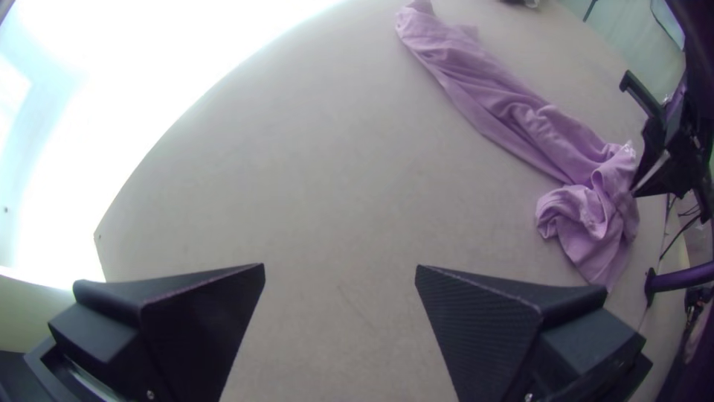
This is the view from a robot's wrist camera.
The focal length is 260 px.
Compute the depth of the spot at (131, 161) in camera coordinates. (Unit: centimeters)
Somewhere near 33.4cm.

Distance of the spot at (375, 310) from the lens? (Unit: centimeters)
21.8cm from the camera.

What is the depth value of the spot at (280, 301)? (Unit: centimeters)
Estimated at 23.1cm.

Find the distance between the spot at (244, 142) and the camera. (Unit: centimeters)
Around 29.1cm.

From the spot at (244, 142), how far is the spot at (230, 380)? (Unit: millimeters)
That's roughly 277mm.

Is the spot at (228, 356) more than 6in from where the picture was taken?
no

